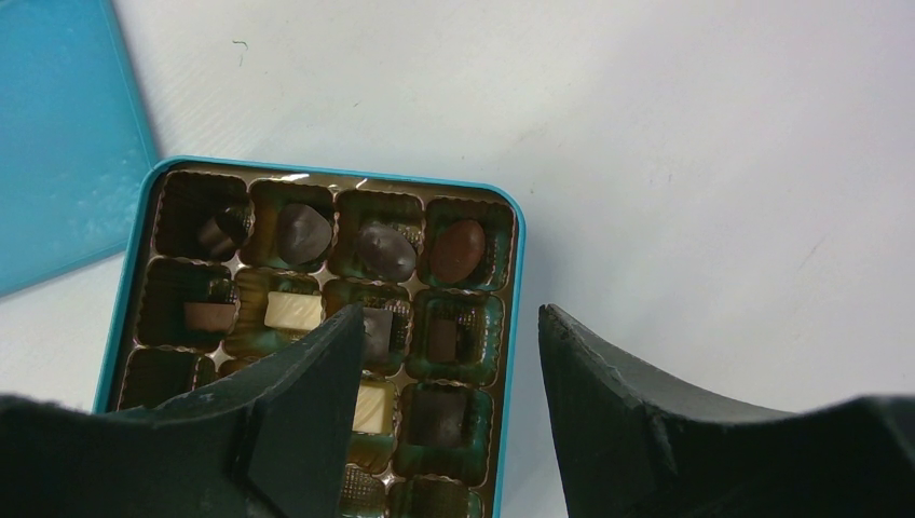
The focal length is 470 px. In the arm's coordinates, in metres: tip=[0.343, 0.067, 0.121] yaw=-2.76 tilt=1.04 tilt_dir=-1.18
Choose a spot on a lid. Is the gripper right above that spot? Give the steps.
Lid: at (78, 150)
Spot straight below the gripper: (455, 321)
Gap right in the picture ≈ -0.230 m
Gap up in the picture ≈ 0.104 m
Picture right, in the arm's axes = (cos(yaw), sin(yaw)) = (cos(-2.76), sin(-2.76)) = (-0.928, -0.372)
Picture up, in the arm's axes = (-sin(yaw), cos(yaw)) = (0.372, -0.928)
Move = gap right · picture right + gap up · picture up = -0.230 · (-0.928, -0.372) + 0.104 · (0.372, -0.928) = (0.252, -0.011) m
New position = tip + move = (0.343, 0.067) + (0.252, -0.011) = (0.595, 0.056) m
Distance to move = √(0.252² + (-0.011)²) = 0.252 m
Lined up (within 0.02 m)? 0.252 ≥ 0.02, so no
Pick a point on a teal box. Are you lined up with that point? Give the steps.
Teal box: at (411, 474)
Spot straight below the gripper: (455, 321)
Gap right in the picture ≈ -0.019 m
Gap up in the picture ≈ -0.070 m
Picture right, in the arm's axes = (cos(yaw), sin(yaw)) = (cos(-2.76), sin(-2.76)) = (-0.928, -0.372)
Picture up, in the arm's axes = (-sin(yaw), cos(yaw)) = (0.372, -0.928)
Move = gap right · picture right + gap up · picture up = -0.019 · (-0.928, -0.372) + (-0.070) · (0.372, -0.928) = (-0.008, 0.072) m
New position = tip + move = (0.343, 0.067) + (-0.008, 0.072) = (0.335, 0.139) m
Distance to move = √((-0.008)² + 0.072²) = 0.072 m
Lined up (within 0.02 m)? 0.072 ≥ 0.02, so no
